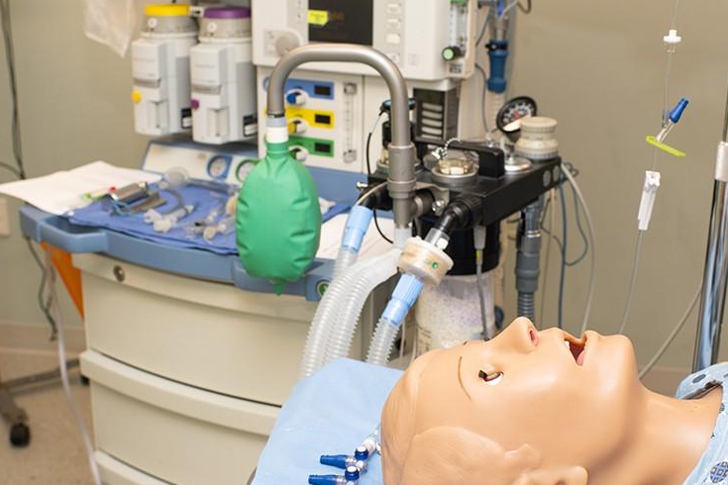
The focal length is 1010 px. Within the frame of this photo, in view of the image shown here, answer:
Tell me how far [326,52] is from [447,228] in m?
0.30

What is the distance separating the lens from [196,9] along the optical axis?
210 centimetres

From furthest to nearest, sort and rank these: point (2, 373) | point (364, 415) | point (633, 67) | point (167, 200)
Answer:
point (2, 373) → point (633, 67) → point (167, 200) → point (364, 415)

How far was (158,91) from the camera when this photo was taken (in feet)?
6.91

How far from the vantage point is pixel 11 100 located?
122 inches

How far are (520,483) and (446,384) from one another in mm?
126

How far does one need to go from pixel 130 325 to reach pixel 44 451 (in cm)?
100

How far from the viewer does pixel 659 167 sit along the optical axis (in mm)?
2749

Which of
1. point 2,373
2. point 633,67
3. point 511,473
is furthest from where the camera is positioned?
point 2,373

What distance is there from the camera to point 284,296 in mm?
1754

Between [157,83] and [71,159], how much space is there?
1.13 meters

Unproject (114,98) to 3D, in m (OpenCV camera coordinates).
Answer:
(-0.75, -0.43, 3.02)

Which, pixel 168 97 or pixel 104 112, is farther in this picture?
pixel 104 112

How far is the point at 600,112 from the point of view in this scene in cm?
272

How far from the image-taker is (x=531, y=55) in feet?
8.99

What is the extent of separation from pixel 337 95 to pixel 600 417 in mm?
1098

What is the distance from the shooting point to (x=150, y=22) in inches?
83.3

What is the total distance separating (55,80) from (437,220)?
6.21 feet

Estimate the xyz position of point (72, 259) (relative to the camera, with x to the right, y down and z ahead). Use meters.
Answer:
(-0.58, 0.03, 2.00)

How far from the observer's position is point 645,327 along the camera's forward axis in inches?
113

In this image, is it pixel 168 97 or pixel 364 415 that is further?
pixel 168 97

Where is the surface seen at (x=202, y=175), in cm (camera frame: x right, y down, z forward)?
(-35, -14, 217)

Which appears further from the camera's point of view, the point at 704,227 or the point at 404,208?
the point at 704,227
